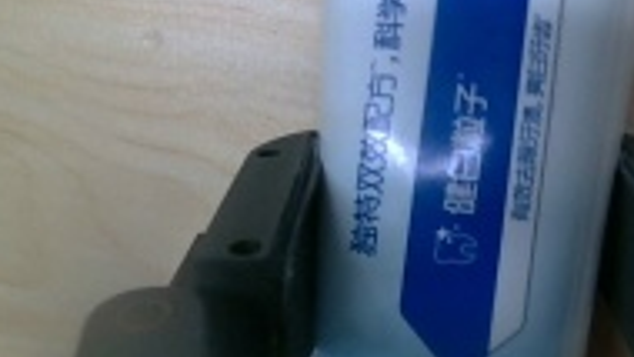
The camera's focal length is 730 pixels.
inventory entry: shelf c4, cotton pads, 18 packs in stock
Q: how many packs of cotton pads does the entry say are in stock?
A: the entry says there are 18 packs in stock.
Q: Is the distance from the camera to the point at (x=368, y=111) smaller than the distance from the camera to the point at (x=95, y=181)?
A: Yep
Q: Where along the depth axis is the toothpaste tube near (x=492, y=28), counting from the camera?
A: Somewhere near 0.072 m.
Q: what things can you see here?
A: a white and blue tube, black gripper fingers, a light wood surface
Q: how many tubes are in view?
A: just one
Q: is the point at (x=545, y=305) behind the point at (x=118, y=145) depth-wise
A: Nope
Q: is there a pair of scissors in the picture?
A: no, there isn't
